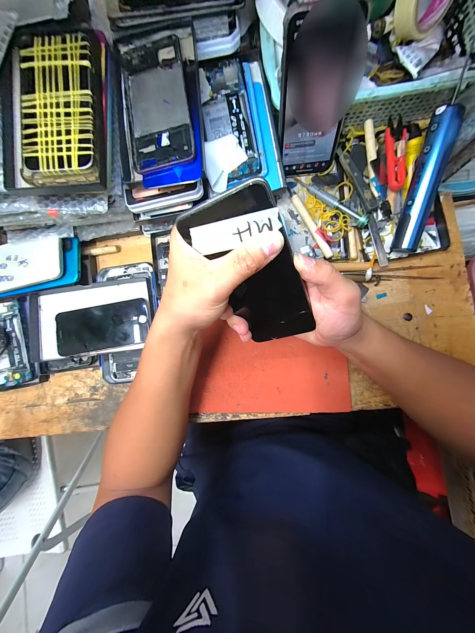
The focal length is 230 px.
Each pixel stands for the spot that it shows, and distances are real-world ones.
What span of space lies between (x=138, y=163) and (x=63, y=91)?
9.2cm

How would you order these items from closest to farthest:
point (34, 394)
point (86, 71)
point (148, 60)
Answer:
point (86, 71) < point (148, 60) < point (34, 394)

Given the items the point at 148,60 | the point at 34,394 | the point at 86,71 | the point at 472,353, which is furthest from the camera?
the point at 34,394

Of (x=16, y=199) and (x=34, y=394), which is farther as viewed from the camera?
(x=34, y=394)

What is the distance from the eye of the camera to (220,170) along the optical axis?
29.2cm

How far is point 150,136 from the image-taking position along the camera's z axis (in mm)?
257

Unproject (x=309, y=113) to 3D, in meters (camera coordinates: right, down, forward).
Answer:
(0.084, -0.239, 0.265)

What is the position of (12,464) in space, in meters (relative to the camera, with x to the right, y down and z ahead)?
(-0.544, 0.359, 0.546)

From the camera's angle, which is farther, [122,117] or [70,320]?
[70,320]

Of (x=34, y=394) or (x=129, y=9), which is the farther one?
(x=34, y=394)

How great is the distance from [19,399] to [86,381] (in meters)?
0.114

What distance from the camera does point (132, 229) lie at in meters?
0.333

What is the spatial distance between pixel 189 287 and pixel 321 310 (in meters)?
0.123

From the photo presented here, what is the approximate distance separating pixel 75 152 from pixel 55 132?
1.10 inches

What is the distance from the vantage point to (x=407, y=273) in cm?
31.0

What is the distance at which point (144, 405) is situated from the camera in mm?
243

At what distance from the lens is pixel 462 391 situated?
225mm

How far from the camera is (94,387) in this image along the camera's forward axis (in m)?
0.341

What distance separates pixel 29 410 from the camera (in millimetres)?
351

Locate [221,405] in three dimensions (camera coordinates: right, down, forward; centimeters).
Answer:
(-2.2, 12.6, 31.8)

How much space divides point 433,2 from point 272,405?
559mm

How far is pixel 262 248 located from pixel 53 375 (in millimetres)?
379

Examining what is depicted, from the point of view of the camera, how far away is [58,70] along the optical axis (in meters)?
0.232
